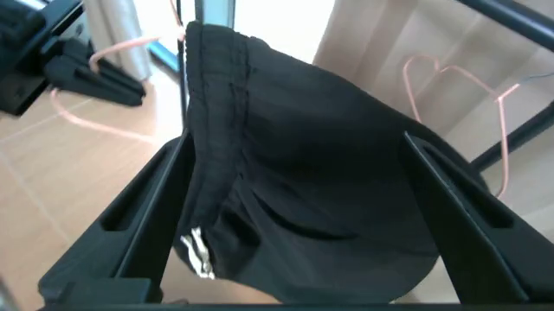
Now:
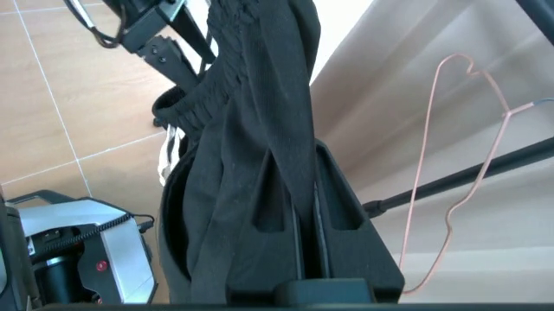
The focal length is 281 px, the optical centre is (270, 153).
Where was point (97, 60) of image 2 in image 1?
[82, 161]
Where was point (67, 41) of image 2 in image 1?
[48, 155]
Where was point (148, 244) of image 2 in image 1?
out of view
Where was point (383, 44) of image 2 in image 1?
[349, 65]
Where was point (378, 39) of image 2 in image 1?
[344, 62]
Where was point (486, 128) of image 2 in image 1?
[474, 110]
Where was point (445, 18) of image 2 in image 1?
[398, 28]
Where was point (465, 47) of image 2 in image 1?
[426, 46]
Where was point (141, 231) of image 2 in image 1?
out of view
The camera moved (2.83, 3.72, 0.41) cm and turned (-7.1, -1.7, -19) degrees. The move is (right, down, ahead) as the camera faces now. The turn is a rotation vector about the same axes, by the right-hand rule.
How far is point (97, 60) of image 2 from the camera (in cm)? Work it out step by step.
Same point in image 1: (82, 161)
Lens distortion: small
Corrected for the turn = (82, 161) rotated by (7.1, 1.7, 19) degrees = (104, 67)
Parallax in x = 104 - 97 = 7 px, too small to triangulate
Estimated depth ≈ 134.9 cm
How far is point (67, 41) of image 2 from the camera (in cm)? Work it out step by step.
Same point in image 1: (48, 155)
Lens distortion: small
Corrected for the turn = (48, 155) rotated by (7.1, 1.7, 19) degrees = (73, 50)
Parallax in y = 50 - 41 = 9 px, too small to triangulate
Estimated depth ≈ 133.2 cm
